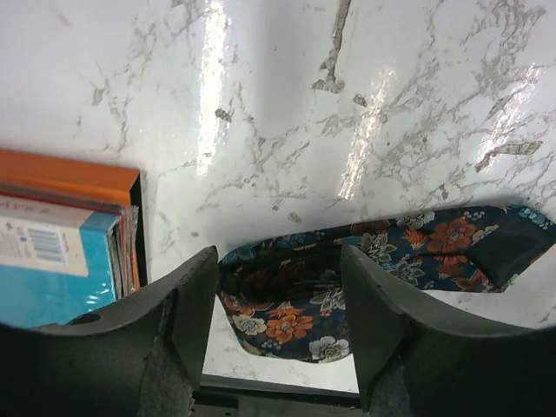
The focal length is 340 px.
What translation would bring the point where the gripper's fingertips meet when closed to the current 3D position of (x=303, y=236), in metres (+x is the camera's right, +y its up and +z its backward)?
(0.017, -0.001, -0.097)

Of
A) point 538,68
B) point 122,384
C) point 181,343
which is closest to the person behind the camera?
point 122,384

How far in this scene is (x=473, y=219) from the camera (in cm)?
23.1

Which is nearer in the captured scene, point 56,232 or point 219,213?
point 56,232

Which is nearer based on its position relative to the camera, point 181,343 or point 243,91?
point 181,343

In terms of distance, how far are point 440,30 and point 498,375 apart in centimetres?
18.0

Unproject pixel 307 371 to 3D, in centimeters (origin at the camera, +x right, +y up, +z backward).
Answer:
(2.5, -16.7, -35.2)

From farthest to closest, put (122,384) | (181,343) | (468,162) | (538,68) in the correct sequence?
(468,162)
(538,68)
(181,343)
(122,384)

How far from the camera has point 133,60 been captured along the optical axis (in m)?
0.184

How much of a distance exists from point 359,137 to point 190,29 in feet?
0.364

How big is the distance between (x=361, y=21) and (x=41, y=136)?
200mm

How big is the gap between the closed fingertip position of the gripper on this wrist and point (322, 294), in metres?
0.069

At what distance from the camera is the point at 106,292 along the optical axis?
22.4 centimetres

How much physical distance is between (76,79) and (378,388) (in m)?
0.211

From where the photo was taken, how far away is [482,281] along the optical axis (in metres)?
0.251

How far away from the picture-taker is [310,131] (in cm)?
20.5

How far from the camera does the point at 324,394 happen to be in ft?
1.253

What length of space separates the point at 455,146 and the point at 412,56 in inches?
2.50

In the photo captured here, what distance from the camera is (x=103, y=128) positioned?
0.206 metres

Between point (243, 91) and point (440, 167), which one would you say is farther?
point (440, 167)

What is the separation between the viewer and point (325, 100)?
0.195m

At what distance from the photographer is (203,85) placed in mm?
191

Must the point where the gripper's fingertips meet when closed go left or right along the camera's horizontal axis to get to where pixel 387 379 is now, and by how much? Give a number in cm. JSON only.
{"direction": "right", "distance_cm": 2.7}

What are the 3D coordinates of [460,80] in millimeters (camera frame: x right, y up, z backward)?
(98, 72, -187)

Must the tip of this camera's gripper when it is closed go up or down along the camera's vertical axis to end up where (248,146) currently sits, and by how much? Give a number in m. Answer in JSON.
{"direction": "up", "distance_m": 0.058}

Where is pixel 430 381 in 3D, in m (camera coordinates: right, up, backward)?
(0.027, -0.031, -0.061)
